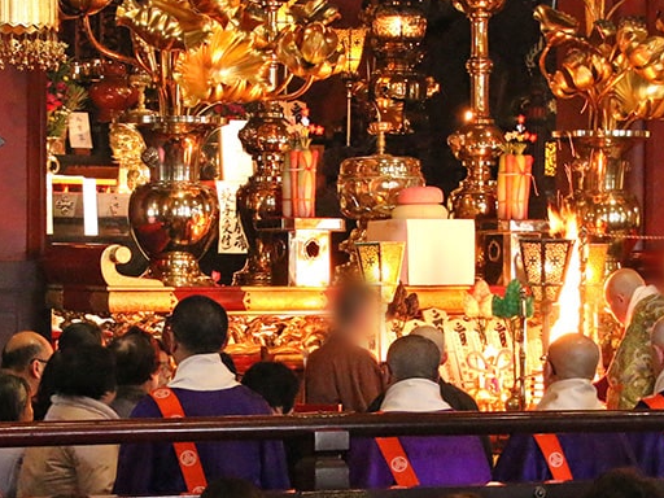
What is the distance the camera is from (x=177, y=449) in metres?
11.0

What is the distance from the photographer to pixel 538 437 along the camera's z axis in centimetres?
1154

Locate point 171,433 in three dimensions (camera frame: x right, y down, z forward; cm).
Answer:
(-42, 48, 1000)

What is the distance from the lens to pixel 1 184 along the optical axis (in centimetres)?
2156

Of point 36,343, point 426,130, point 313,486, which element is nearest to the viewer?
point 313,486

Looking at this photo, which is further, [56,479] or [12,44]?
[12,44]

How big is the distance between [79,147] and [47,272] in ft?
14.0

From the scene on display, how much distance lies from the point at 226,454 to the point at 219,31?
7.03 metres

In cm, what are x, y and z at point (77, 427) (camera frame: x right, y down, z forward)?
(-65, 46, 985)

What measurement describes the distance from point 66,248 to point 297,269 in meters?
1.26

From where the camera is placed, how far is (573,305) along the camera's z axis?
18.6 m

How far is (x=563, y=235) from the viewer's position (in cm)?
2045

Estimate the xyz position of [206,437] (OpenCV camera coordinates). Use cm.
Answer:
(-33, 50, 1010)

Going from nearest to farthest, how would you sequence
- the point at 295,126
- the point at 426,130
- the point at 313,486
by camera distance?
1. the point at 313,486
2. the point at 295,126
3. the point at 426,130

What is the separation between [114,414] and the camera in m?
11.7

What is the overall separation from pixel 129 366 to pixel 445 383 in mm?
1661

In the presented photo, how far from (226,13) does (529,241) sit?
1773 millimetres

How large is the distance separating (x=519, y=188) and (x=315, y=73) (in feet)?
4.76

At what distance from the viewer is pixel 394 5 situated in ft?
89.1

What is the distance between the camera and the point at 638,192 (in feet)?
78.0

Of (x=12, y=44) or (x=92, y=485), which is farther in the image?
(x=12, y=44)

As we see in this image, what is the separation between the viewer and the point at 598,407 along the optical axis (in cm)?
1262

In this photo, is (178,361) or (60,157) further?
(60,157)
